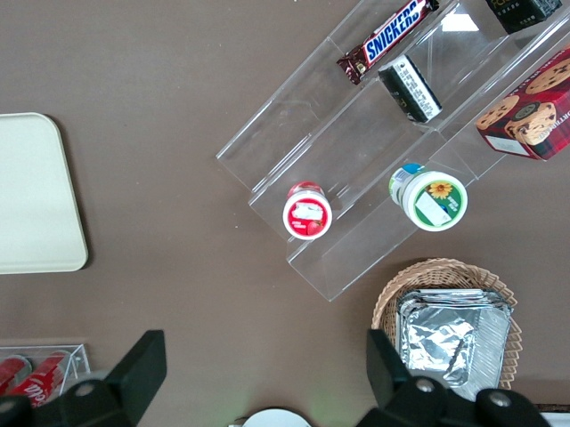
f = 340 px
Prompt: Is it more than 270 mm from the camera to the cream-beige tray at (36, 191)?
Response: Yes.

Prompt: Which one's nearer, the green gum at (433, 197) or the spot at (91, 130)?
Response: The green gum at (433, 197).

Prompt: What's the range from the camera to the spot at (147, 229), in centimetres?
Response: Roughly 57.7 cm.

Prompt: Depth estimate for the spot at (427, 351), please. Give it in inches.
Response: Roughly 21.9 in.

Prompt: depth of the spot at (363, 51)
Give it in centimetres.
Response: Roughly 44.9 cm.

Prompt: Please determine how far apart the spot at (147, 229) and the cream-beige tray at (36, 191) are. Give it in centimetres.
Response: Roughly 19.0 cm.

